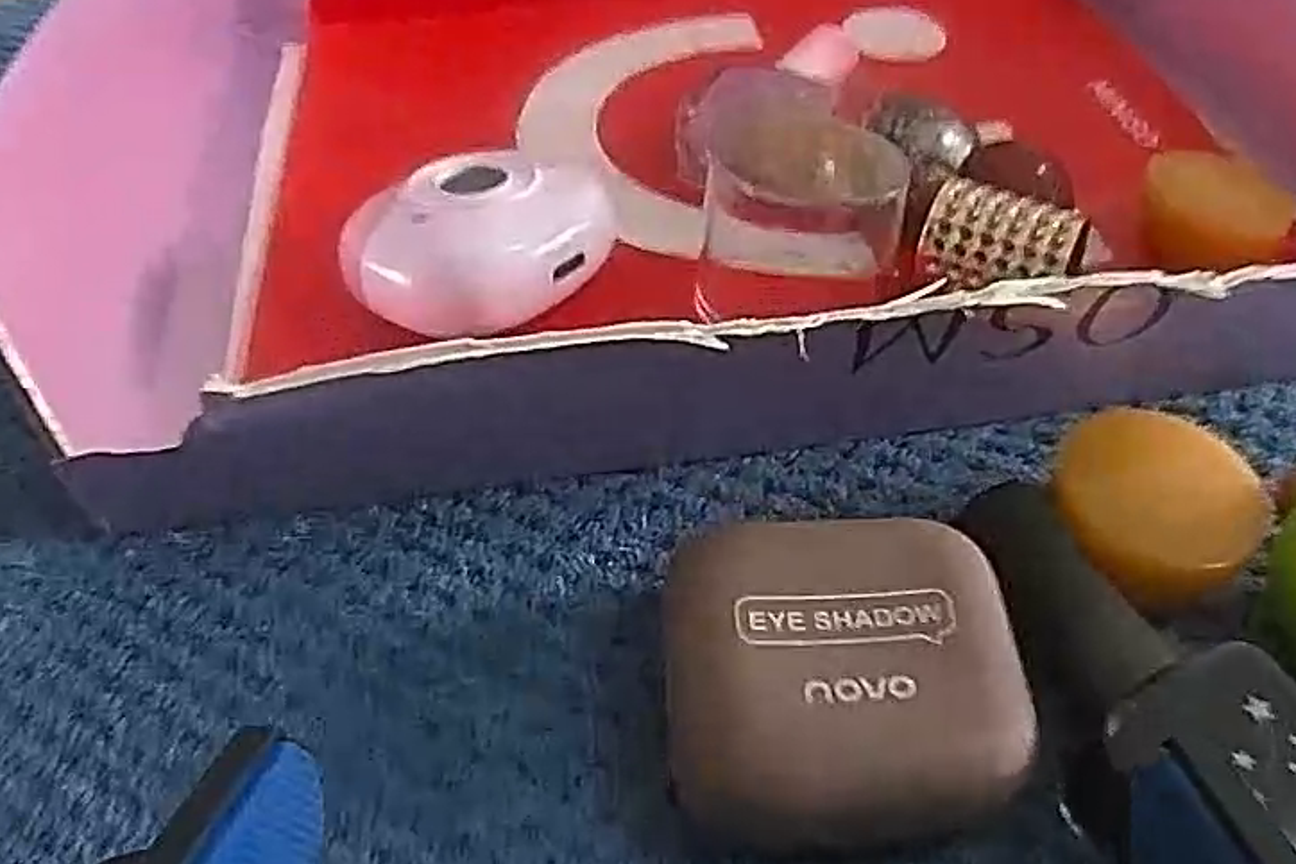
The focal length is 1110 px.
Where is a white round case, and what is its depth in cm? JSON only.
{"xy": [478, 242], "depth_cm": 19.1}
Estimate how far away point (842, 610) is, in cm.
14.6
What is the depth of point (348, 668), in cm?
15.5
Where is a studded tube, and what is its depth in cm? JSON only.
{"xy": [1006, 233], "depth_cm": 20.5}
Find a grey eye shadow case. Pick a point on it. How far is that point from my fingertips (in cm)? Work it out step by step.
Where the fingertips would meet: pixel (714, 731), depth ≈ 13.1 cm
Grey eye shadow case: pixel (845, 707), depth ≈ 13.6 cm
Forward = object depth - fingertip depth = 13.6 - 13.1 = 0.5 cm
Right of the fingertips ≈ 1.6 cm
Down from the fingertips ≈ -0.2 cm
Straight-line distance = sqrt(forward^2 + right^2 + down^2) = sqrt(0.5^2 + 1.6^2 + (-0.2)^2) = 1.7 cm
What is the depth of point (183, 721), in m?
0.145
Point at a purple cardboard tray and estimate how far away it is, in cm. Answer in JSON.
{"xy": [156, 90], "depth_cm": 22.3}
